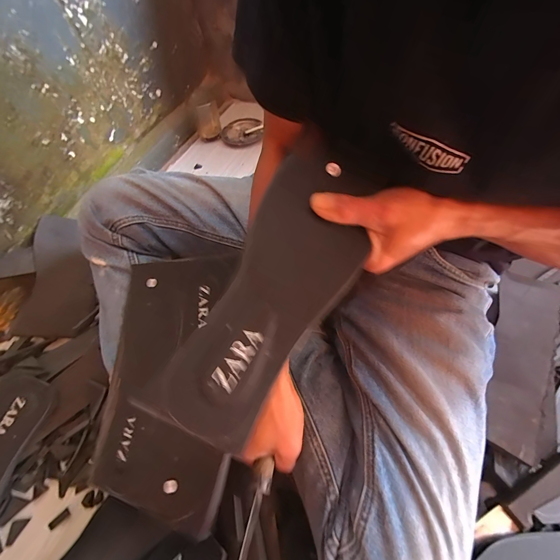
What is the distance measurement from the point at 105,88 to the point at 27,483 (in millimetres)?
707

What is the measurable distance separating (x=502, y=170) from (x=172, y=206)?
0.372 m

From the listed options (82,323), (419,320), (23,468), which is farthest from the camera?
(82,323)

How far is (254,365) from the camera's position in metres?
0.213

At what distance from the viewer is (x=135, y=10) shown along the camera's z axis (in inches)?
24.29

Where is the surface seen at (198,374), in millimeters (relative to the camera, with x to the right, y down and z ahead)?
(-58, 67, 208)

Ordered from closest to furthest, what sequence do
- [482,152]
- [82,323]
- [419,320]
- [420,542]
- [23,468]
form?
[482,152], [420,542], [419,320], [23,468], [82,323]

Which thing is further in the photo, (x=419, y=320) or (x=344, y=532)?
(x=419, y=320)

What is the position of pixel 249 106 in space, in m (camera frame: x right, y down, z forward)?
(-0.091, -0.512, 0.869)

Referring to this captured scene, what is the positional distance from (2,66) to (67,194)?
219 millimetres

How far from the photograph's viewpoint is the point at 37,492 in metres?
0.385

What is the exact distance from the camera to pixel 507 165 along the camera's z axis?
183 millimetres

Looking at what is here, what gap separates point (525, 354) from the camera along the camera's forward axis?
1.277ft

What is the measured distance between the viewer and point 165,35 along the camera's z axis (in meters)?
0.698

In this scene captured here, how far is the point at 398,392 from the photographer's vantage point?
11.87 inches

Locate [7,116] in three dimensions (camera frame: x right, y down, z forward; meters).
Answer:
(-0.451, -0.270, 0.487)

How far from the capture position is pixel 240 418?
0.198 meters

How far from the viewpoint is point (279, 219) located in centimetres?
25.0

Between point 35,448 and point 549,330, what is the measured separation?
28.18 inches

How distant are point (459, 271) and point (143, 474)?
1.370ft

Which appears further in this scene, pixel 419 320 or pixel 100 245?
pixel 100 245

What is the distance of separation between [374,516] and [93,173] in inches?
30.03

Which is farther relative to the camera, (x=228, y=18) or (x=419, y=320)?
(x=228, y=18)
